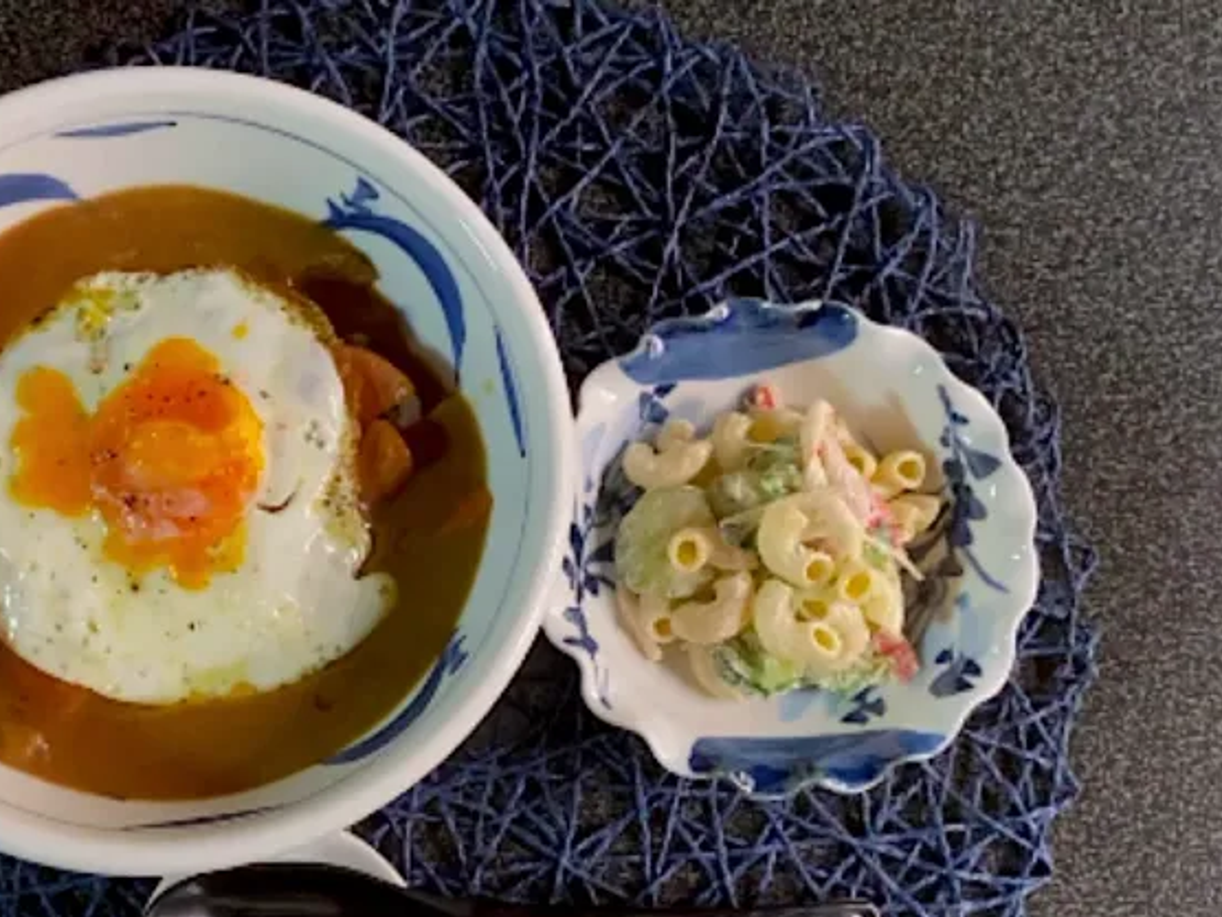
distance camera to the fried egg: 695 mm
